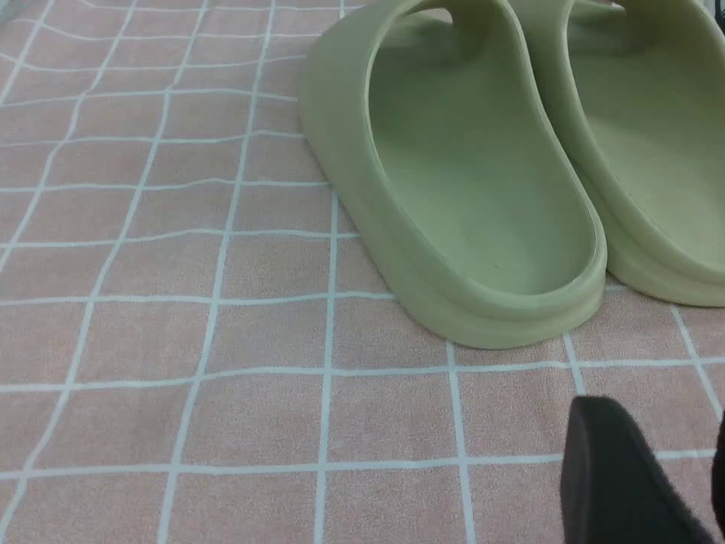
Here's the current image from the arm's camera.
Prompt: How far does the camera sit from the green slides at column 478, row 197?
Response: approximately 12.3 in

Prompt: Where along the depth axis is pixel column 164, row 255, counting from the camera?
Response: approximately 12.4 in

Prompt: Tell me how far into the scene pixel column 169, row 284 sits, measured from the camera.
Response: approximately 11.8 in

Prompt: Compared with pixel column 429, row 139, is pixel column 50, row 406 farther from the camera? True or false?
Response: false

Prompt: Distance, pixel column 169, row 284 to the green slides at column 478, row 197?
Response: approximately 5.6 in

Prompt: What depth would a depth sensor at the camera report for pixel column 467, row 392?
Response: approximately 10.0 in

